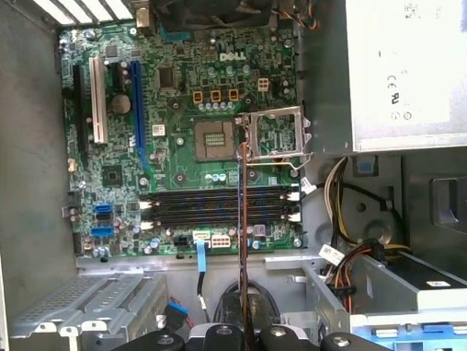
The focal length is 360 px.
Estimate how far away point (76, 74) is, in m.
0.371
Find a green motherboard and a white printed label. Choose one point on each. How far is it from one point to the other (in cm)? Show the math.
Green motherboard: pixel (153, 152), depth ≈ 37.9 cm
White printed label: pixel (328, 252), depth ≈ 35.2 cm
Difference in the image plane ≈ 20.2 cm
Depth difference = 37.9 − 35.2 = 2.7 cm
Straight-line distance = √(difference in the image plane² + depth difference²) = √(20.2² + 2.7²) = 20.4 cm
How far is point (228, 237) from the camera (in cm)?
37.1
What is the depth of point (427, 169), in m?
0.325
